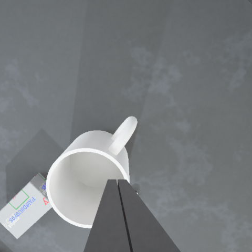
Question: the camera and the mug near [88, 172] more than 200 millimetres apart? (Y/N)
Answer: Y

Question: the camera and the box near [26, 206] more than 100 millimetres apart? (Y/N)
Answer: Y

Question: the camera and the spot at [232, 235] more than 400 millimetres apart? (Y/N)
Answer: N

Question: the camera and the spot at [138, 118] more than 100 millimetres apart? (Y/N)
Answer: Y

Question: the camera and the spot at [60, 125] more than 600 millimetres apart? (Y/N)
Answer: N

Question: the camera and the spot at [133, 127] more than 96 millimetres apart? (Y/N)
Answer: Y

